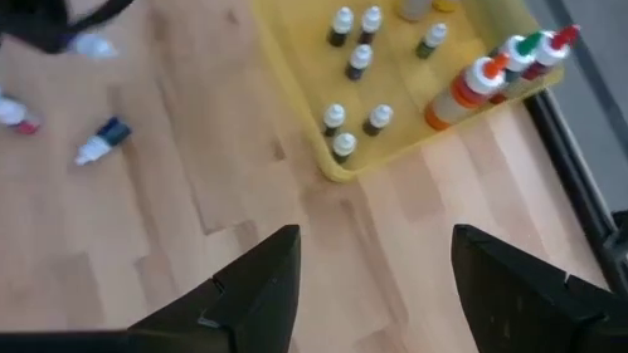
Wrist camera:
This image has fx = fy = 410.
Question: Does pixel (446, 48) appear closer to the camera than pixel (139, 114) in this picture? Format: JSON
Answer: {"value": false}

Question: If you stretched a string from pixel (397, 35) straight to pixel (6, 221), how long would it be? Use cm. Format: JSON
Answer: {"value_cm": 39.1}

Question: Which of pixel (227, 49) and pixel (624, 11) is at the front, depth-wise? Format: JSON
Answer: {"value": "pixel (227, 49)"}

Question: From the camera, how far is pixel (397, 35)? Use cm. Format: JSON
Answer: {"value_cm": 43.4}

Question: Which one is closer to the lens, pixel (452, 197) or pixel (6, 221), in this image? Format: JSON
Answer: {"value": "pixel (6, 221)"}

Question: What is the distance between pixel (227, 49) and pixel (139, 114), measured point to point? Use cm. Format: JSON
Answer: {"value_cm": 10.2}

